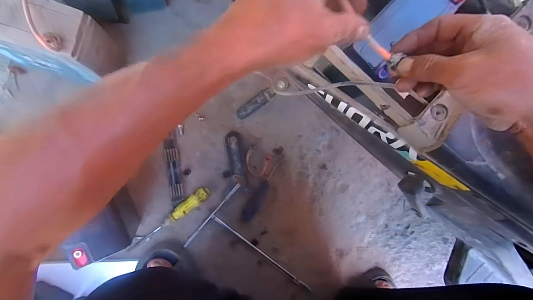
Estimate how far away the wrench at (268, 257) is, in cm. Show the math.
Edges: (183, 244), (311, 289)
Actual size across the line of sight ~ 29.5 cm
Size in pixels = sqrt((311 - 183)**2 + (289 - 244)**2) = 136 px
Focal length ~ 230 px
Distance = focal length * actual size / size in pixels = 230 * 29.5 / 136 = 49.9 cm
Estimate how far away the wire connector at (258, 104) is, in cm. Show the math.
Edges: (237, 116), (272, 90)
Actual size across the line of sight ~ 9.8 cm
Size in pixels = sqrt((272 - 237)**2 + (116 - 90)**2) = 44 px
Distance = focal length * actual size / size in pixels = 230 * 9.8 / 44 = 51.2 cm
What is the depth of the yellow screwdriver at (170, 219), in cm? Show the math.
Edges: (131, 250), (207, 187)
Actual size across the line of sight ~ 20.5 cm
Size in pixels = sqrt((207 - 131)**2 + (250 - 187)**2) = 99 px
Distance = focal length * actual size / size in pixels = 230 * 20.5 / 99 = 47.6 cm
